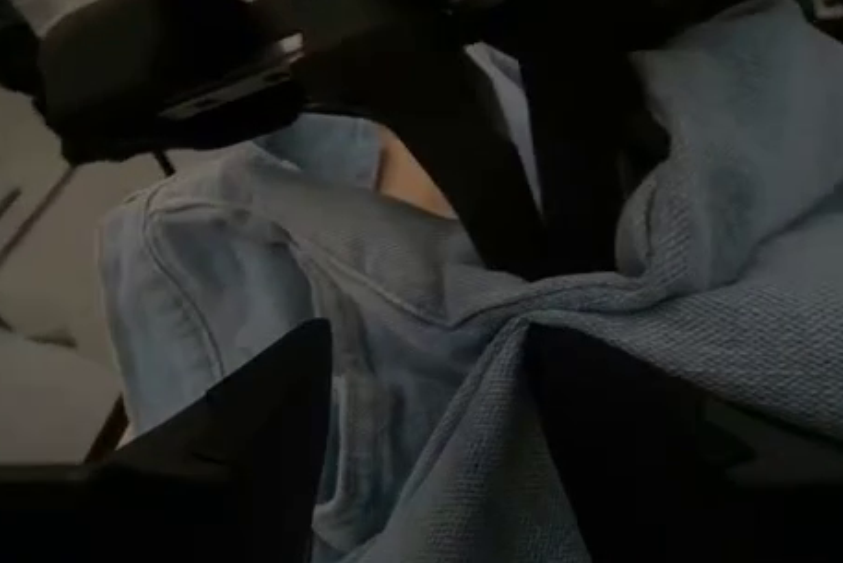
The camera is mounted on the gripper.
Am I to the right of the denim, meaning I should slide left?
No
